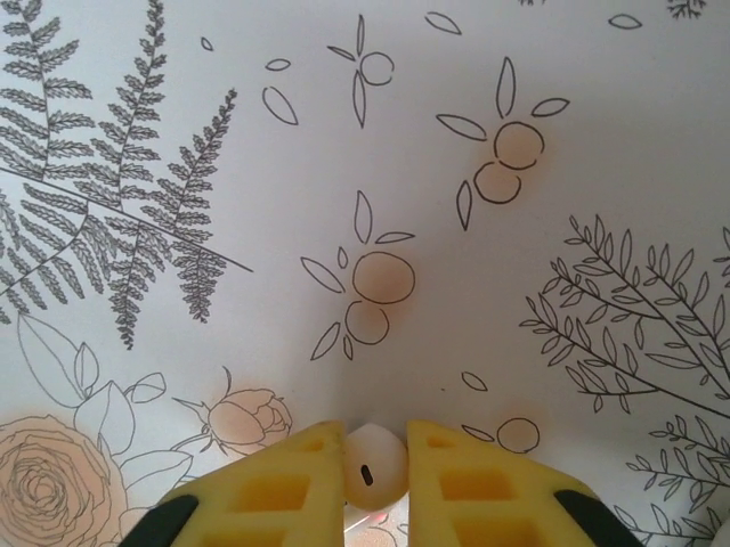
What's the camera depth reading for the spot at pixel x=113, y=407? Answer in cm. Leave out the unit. 10.4
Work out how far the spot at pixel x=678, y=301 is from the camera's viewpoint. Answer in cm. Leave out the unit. 8.5
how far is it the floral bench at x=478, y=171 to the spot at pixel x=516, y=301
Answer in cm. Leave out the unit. 2.7
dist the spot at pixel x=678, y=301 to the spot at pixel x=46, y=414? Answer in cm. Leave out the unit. 14.2
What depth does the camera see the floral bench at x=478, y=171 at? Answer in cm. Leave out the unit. 8.8
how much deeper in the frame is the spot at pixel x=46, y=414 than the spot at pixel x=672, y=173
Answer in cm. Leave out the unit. 2.3
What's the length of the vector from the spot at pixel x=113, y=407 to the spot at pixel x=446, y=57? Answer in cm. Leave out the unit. 10.7
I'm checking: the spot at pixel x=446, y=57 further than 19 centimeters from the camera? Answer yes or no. no
